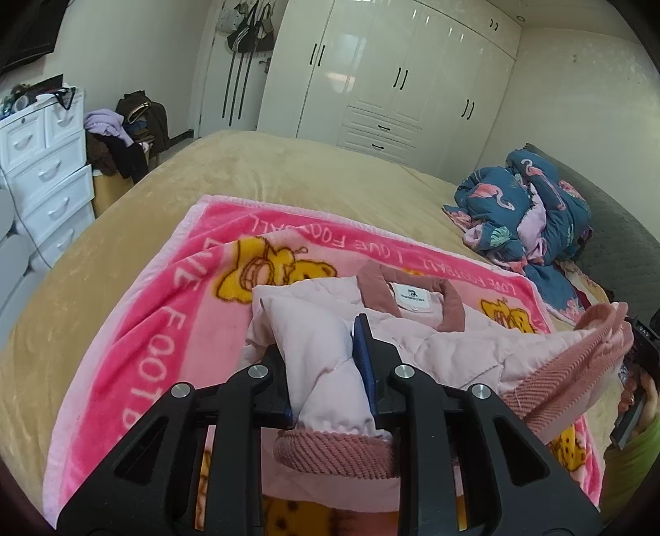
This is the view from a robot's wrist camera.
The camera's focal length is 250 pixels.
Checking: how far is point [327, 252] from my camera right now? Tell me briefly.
The camera is separated from point [327, 252] by 54.5 centimeters.
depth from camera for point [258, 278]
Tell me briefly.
The depth at point [258, 278] is 44.0 centimeters.
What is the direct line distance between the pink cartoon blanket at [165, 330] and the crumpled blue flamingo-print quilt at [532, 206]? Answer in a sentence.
The Euclidean distance from the pink cartoon blanket at [165, 330] to the crumpled blue flamingo-print quilt at [532, 206] measures 130.7 centimeters.
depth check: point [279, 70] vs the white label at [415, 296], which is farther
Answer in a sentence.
Ranking point [279, 70] and the white label at [415, 296] by depth, the farther comes out as point [279, 70].
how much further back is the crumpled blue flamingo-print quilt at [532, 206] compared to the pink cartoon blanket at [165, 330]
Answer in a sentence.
The additional distance from the camera to the crumpled blue flamingo-print quilt at [532, 206], beyond the pink cartoon blanket at [165, 330], is 54.0 centimeters.
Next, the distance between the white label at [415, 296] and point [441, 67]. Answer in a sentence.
The real-world distance between the white label at [415, 296] and point [441, 67] is approximately 253.9 centimeters.
